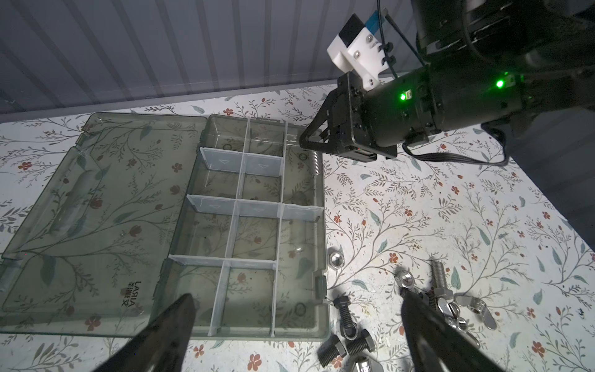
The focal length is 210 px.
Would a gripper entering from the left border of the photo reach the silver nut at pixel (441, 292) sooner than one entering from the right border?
No.

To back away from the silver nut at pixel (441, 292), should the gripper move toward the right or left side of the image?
Left.

